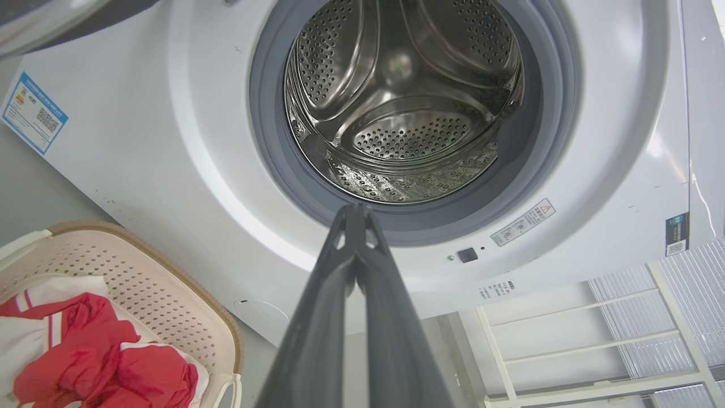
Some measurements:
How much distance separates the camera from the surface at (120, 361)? ~0.338m
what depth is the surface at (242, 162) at ~0.364m
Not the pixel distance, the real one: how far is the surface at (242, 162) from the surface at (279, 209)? ~0.082m
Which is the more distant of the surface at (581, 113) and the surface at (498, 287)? the surface at (498, 287)
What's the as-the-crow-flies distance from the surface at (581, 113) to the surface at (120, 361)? ~0.601m
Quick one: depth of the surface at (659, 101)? ~0.241m
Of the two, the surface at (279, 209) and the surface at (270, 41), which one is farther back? the surface at (279, 209)
